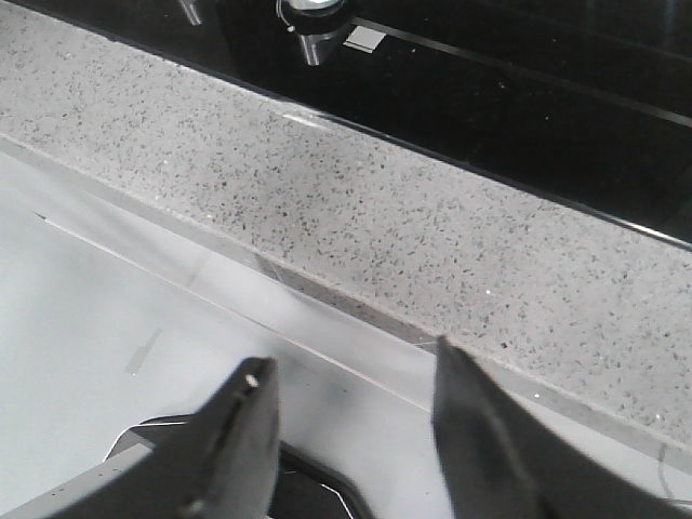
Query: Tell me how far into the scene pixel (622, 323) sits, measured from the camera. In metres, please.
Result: 0.237 metres
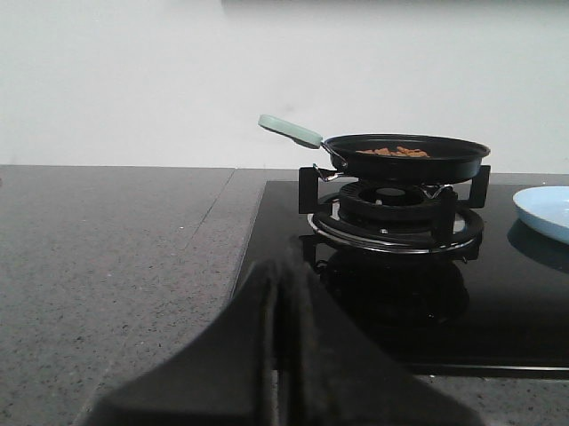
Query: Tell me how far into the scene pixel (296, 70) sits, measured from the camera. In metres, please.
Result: 0.700 metres
